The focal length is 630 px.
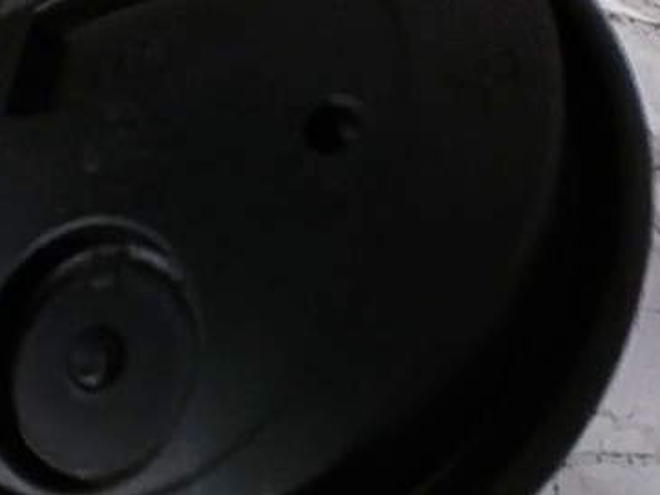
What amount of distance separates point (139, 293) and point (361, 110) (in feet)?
0.07

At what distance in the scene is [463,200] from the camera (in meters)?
0.04

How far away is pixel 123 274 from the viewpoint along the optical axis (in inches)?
1.73

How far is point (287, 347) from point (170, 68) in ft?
0.09

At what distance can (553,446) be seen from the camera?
0.04 meters

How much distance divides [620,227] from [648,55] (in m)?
0.16

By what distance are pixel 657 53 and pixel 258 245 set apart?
0.18 meters

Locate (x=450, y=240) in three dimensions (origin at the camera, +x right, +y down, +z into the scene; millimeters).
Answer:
(7, 0, 38)

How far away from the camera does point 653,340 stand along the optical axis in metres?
0.14

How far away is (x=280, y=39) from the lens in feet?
0.15

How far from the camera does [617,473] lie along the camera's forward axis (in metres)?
0.14

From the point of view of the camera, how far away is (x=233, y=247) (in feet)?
0.14

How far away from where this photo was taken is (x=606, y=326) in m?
0.04

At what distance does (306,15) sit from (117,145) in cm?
1.8

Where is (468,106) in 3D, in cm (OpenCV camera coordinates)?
(0.9, -0.9, 4.0)

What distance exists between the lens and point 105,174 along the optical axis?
46 millimetres

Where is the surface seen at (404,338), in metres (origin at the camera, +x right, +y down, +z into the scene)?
(0.004, 0.005, 0.037)
